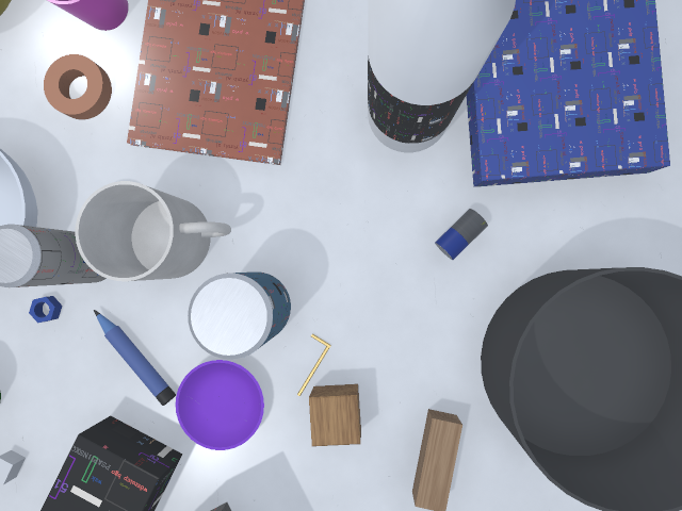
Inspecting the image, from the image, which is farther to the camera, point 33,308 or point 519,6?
point 33,308

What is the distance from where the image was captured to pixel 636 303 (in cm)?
50.7

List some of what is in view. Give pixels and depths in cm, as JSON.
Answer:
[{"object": "marker", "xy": [135, 360], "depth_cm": 52.0}, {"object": "can", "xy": [42, 258], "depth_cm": 41.2}, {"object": "battery", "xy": [461, 233], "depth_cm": 49.6}, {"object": "bowl", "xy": [220, 405], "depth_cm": 52.7}]

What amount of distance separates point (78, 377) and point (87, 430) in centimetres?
7.4

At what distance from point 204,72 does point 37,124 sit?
7.75 inches

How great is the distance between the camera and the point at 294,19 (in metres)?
0.526

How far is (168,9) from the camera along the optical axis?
533mm

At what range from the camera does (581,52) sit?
18.93 inches

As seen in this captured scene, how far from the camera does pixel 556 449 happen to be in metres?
0.507

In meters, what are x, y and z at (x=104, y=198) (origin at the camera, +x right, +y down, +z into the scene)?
(-0.217, -0.052, 0.454)

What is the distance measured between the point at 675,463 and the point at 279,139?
1.585 ft

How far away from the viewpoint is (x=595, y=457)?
1.641ft

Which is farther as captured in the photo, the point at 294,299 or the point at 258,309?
the point at 294,299

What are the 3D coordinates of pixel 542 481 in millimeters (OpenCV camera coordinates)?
(209, 234, 511)

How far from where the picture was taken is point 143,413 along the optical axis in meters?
0.535

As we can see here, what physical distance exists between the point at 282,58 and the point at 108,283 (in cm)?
30.9

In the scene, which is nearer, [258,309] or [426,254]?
[258,309]

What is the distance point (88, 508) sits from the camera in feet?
1.552
